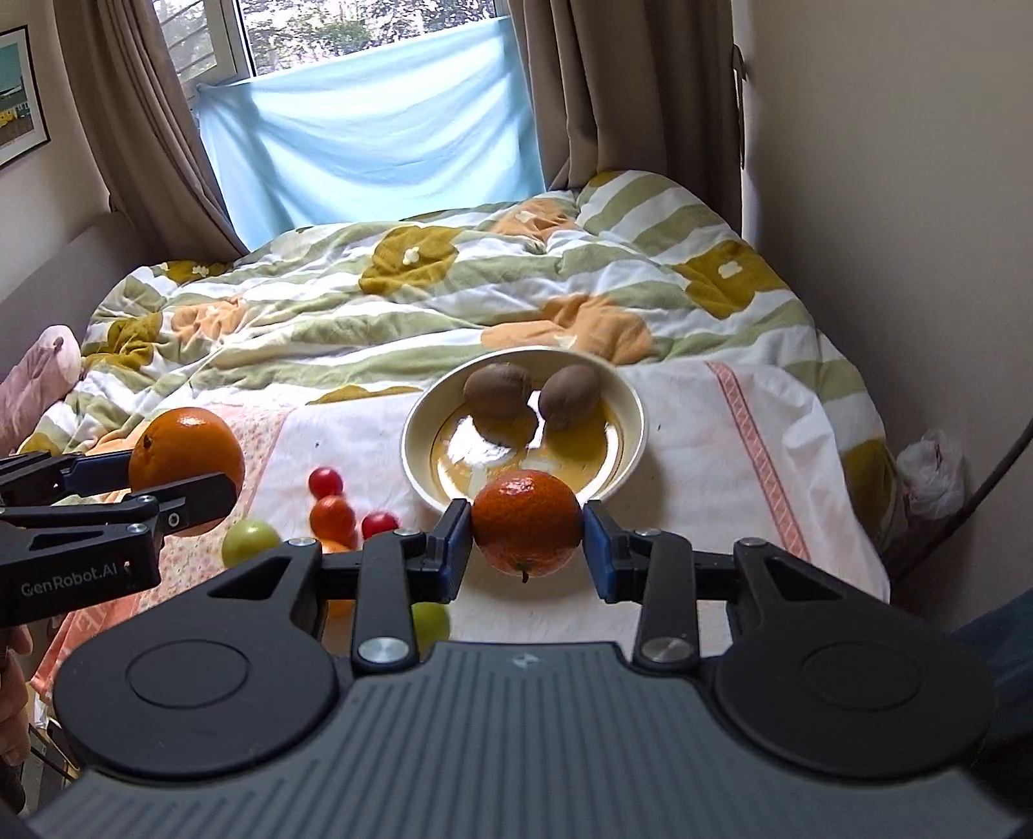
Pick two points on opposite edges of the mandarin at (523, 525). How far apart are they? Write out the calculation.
Actual span ≈ 3.1 cm
Opposite edges: (483, 551), (574, 494)
Span in the image = √((574 − 483)² + (551 − 494)²) = 107 px
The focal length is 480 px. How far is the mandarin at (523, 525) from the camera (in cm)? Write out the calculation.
Depth = focal length × actual span / span in the image = 480 × 3.1 / 107 = 13.9 cm
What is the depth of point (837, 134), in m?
0.75
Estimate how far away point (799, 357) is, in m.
0.63
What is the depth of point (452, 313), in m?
0.93
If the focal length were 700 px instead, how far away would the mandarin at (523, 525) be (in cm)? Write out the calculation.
Depth = focal length × actual span / span in the image = 700 × 3.1 / 107 = 20.3 cm
